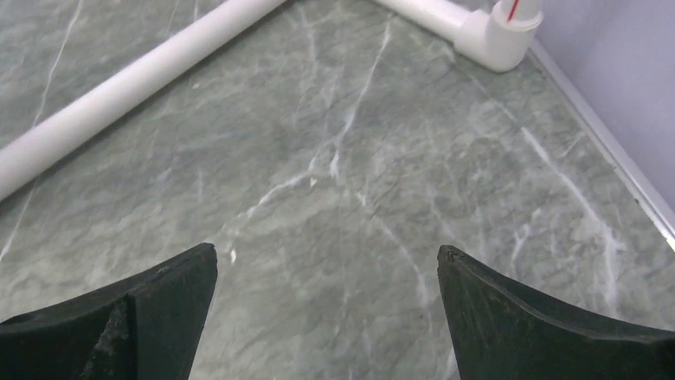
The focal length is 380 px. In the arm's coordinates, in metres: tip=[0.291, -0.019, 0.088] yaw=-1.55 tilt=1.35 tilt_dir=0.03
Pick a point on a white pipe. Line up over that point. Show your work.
White pipe: pixel (5, 172)
Going straight down, the gripper lands at: (338, 301)
Gap right in the image ≈ -0.222 m
Gap up in the image ≈ 0.083 m
Image right, in the arm's axes = (cos(yaw), sin(yaw)) = (cos(-1.55), sin(-1.55)) = (0.021, -1.000)
Image up, in the arm's axes = (-sin(yaw), cos(yaw)) = (1.000, 0.021)
Move = gap right × image right + gap up × image up = -0.222 × (0.021, -1.000) + 0.083 × (1.000, 0.021) = (0.078, 0.224) m
New position = tip + move = (0.291, -0.019) + (0.078, 0.224) = (0.369, 0.205) m
Distance to move = √(0.078² + 0.224²) = 0.237 m
Lined up before the move (within 0.02 m)? 0.237 ≥ 0.02, so no
